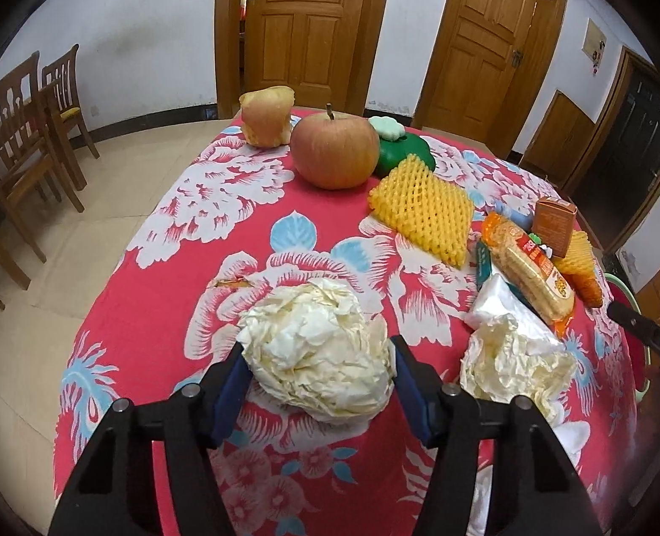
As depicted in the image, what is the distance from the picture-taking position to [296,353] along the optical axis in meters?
0.082

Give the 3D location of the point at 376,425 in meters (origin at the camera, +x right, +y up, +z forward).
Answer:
(0.023, -0.076, 0.108)

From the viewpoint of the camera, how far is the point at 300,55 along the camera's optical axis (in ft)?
4.438

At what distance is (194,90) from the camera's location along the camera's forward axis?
1261 millimetres

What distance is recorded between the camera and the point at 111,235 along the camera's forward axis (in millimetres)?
825

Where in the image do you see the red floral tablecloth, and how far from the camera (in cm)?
(225, 229), 17.1 cm

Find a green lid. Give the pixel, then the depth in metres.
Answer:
(406, 151), 0.224 metres

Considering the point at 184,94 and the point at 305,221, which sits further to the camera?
the point at 184,94

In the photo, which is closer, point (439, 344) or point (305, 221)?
point (439, 344)

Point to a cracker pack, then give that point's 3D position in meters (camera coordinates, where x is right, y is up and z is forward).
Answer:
(526, 266), at (0.127, 0.001, 0.133)

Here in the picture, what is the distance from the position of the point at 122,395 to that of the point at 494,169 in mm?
461

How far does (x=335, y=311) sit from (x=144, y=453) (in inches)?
3.32

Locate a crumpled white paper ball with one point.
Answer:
[317,352]

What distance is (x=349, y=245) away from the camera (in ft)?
0.575

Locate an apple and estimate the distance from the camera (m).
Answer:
[334, 151], 0.169 m

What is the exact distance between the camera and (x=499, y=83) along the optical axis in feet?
4.531

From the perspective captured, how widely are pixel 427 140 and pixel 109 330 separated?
1.311 ft

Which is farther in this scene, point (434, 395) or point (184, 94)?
point (184, 94)

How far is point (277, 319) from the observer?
0.087 m

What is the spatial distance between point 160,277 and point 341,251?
0.395 feet

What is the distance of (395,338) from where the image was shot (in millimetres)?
108

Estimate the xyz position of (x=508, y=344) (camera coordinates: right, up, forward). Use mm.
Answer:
(82, -34, 94)
